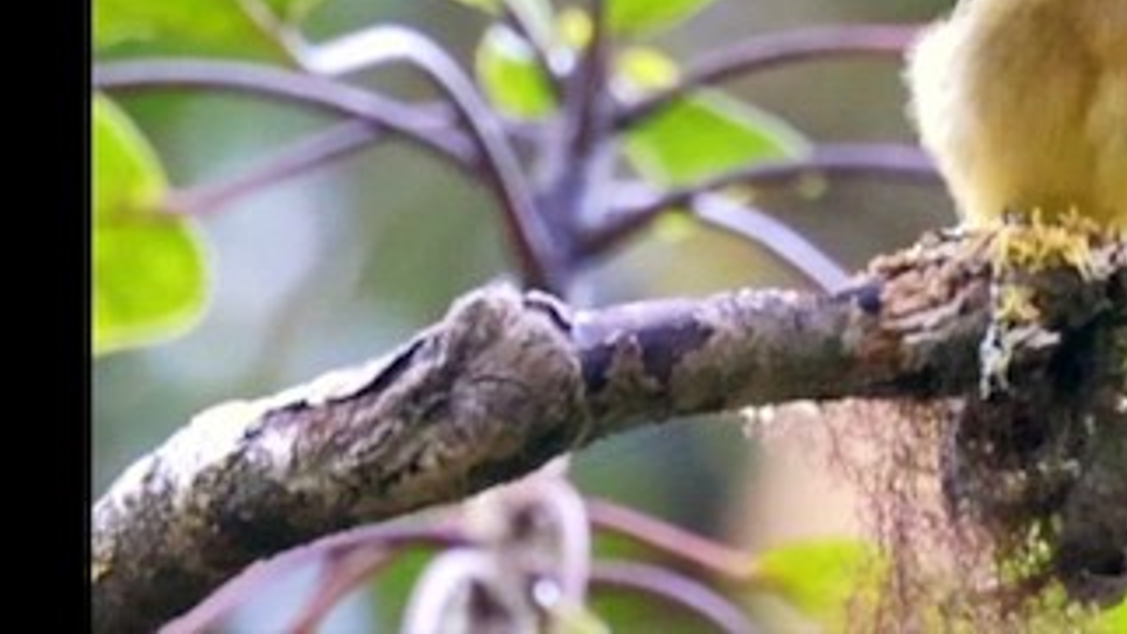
What's the range from the camera to the purple stem near (299, 96) in inches? No need to be exact. 31 inches.
